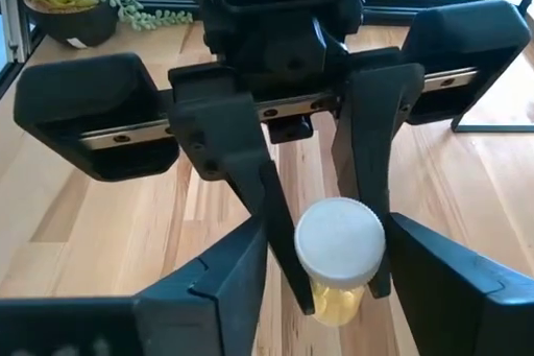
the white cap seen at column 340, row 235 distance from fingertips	0.4 inches
